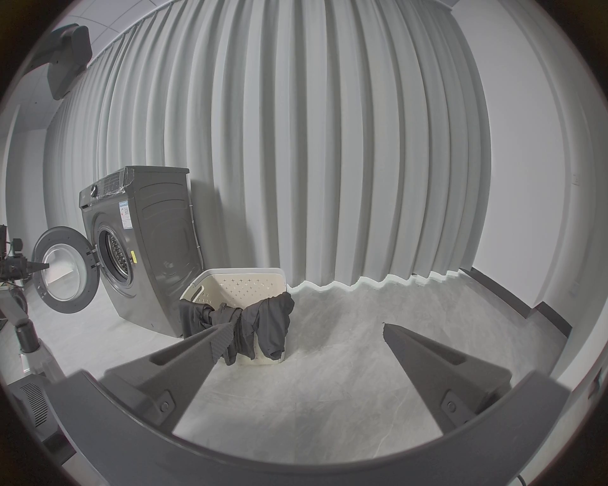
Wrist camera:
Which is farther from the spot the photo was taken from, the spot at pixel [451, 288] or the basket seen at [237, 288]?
spot at pixel [451, 288]
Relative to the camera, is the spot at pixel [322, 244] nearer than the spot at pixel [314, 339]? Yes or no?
No
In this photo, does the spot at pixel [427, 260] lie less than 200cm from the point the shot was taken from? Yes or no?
Yes
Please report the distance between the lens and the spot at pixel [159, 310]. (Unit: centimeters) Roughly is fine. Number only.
58
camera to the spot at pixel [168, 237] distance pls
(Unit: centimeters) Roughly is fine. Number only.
65
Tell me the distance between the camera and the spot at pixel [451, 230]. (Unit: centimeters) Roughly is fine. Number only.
100
